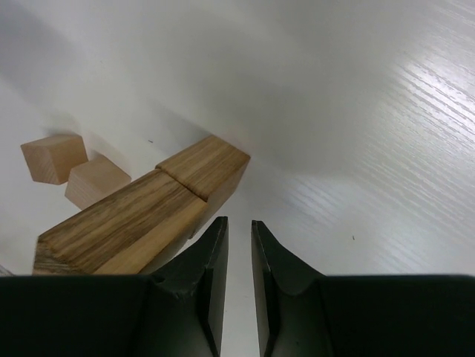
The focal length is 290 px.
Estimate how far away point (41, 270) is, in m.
0.091
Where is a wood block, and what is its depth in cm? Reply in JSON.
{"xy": [52, 156], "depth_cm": 20.8}
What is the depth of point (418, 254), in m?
0.167
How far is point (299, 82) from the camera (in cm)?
15.4
